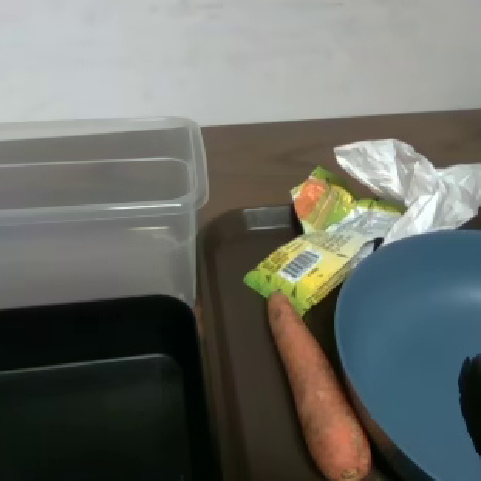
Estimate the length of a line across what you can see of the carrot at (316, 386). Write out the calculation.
Physical size ≈ 2.3 cm
Edges: (294, 395), (335, 379)
Apparent size = √((335 − 294)² + (395 − 379)²) = 44 px
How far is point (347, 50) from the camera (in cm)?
60.2
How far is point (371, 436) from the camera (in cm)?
23.1
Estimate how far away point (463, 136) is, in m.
0.596
